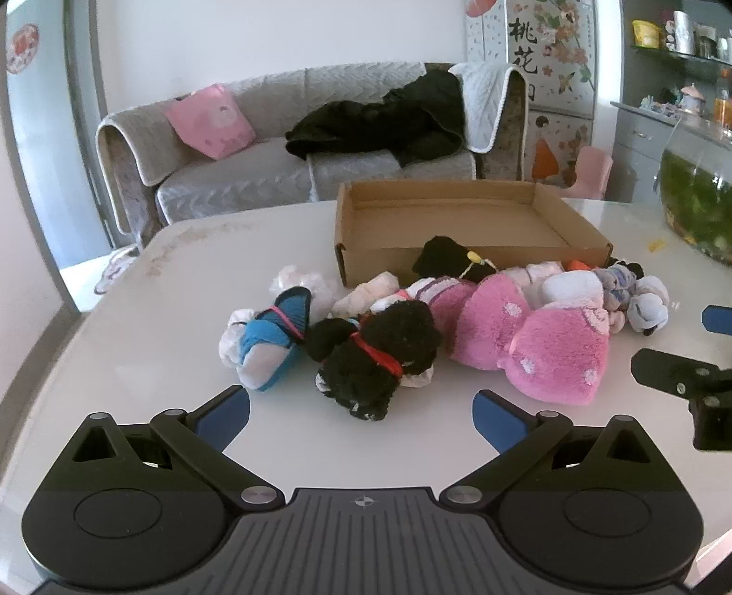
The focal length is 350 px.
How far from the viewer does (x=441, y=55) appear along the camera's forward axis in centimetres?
146.1

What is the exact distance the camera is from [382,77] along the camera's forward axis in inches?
55.52

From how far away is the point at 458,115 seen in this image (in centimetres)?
111.8

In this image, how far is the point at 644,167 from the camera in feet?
3.198

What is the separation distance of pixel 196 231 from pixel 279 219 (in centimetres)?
15.2

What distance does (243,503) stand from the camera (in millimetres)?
56

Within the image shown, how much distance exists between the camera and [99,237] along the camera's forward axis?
1665mm

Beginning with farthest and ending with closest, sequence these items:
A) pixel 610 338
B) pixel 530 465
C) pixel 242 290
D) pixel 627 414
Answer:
pixel 242 290, pixel 610 338, pixel 627 414, pixel 530 465

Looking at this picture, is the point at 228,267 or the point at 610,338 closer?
the point at 610,338

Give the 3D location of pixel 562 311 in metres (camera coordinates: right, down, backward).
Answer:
(0.122, 0.008, -0.192)

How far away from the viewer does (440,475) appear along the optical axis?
203mm

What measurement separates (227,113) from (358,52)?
0.714 meters

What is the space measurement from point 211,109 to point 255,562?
5.441ft

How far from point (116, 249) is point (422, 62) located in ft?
6.719

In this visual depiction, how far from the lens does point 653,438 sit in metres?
0.192

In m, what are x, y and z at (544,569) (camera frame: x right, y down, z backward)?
(0.028, 0.041, -0.036)

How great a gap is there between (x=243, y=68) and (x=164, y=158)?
27.67 inches

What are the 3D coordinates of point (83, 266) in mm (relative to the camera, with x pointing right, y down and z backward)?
(-1768, -219, -1646)

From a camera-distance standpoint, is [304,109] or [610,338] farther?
[304,109]

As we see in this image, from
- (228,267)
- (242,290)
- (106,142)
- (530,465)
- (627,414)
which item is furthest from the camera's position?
(106,142)

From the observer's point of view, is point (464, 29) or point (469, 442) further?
point (464, 29)

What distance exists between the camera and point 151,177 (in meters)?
1.076

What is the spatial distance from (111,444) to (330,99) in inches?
66.30
